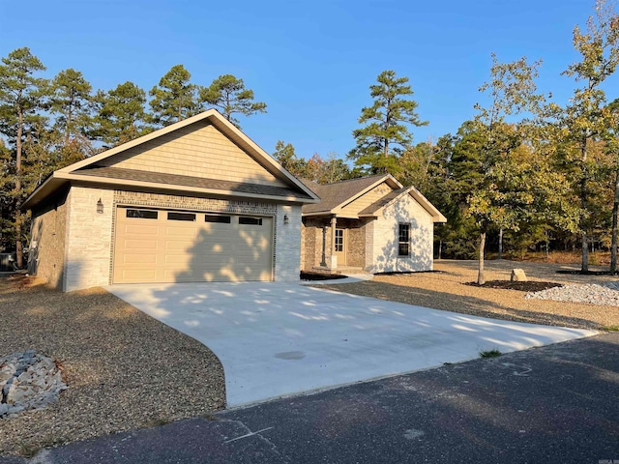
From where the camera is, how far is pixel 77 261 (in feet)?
38.2

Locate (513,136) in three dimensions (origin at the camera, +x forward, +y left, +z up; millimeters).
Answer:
(15883, -7733, 3619)

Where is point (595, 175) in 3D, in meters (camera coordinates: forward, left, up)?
(19.70, -13.47, 2.67)

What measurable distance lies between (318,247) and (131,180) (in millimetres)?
10912

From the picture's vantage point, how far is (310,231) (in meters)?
21.4

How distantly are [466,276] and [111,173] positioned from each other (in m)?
15.3

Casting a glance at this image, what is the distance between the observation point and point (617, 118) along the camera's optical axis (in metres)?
18.8

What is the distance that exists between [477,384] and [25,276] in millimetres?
18261

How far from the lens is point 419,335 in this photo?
7305mm

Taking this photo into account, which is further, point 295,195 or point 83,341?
point 295,195

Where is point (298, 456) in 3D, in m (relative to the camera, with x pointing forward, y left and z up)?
(3.12, 0.08, -1.68)

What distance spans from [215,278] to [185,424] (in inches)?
414

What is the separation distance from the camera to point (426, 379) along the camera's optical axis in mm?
5078

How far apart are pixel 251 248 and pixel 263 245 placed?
47cm

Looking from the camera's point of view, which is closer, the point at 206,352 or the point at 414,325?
the point at 206,352

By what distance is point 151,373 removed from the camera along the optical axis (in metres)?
5.05

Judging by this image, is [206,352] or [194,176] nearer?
[206,352]

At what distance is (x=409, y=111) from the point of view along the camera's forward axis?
39719mm

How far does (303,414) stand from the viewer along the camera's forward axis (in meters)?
3.96

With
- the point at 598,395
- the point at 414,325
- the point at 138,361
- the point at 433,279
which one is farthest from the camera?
the point at 433,279

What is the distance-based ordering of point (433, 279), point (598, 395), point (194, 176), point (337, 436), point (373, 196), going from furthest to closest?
1. point (373, 196)
2. point (433, 279)
3. point (194, 176)
4. point (598, 395)
5. point (337, 436)

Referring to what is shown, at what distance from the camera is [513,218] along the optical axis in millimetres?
14867

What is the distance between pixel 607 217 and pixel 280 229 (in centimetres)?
1761
